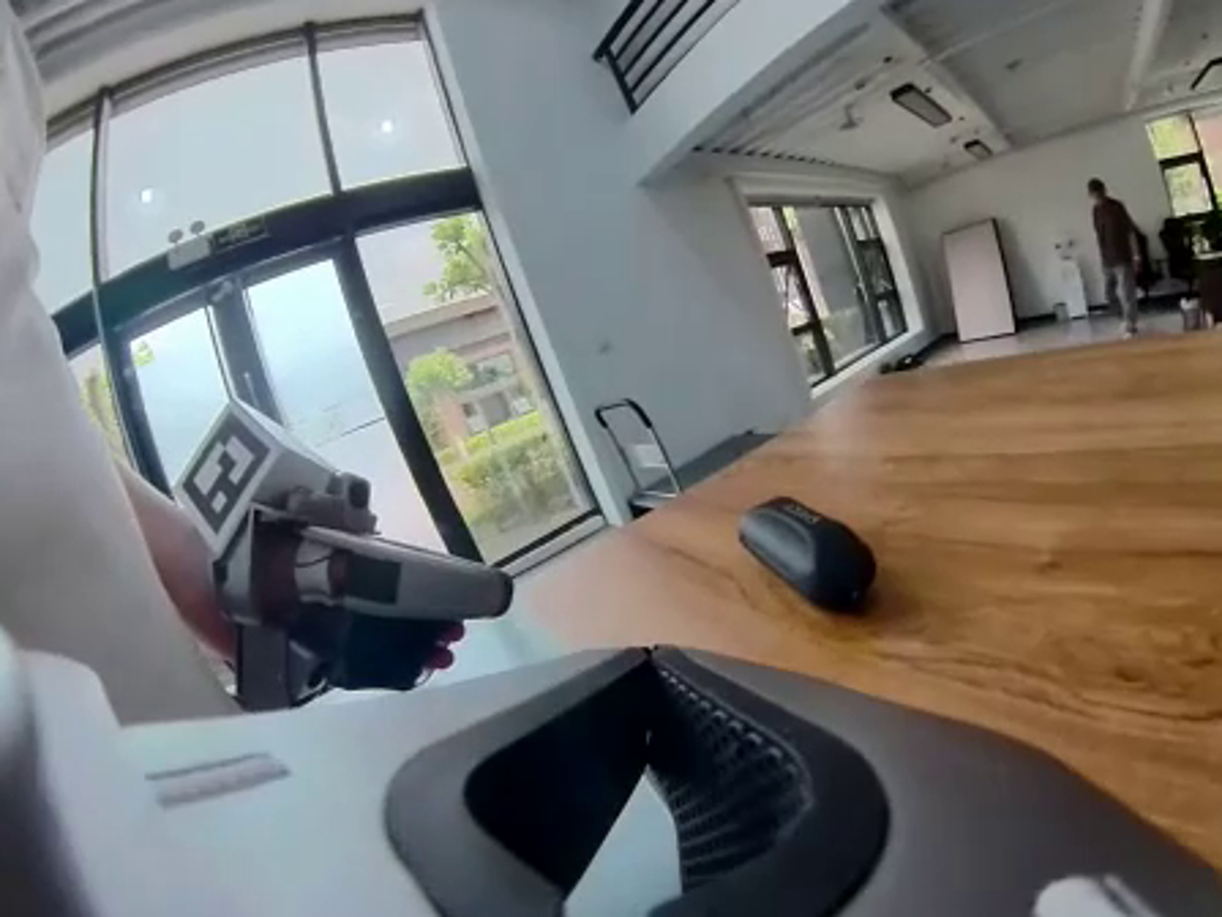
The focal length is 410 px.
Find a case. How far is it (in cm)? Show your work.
Location: (811, 555)
Edge pixels: (786, 581), (836, 520)
Apparent size = √((836 − 786)² + (581 − 520)²) = 79 px
Actual size ≈ 6.3 cm
Depth = focal length × actual size / apparent size = 410 × 6.3 / 79 = 32.7 cm
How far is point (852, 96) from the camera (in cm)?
214.2
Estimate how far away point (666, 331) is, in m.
2.747
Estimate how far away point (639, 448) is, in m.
2.461
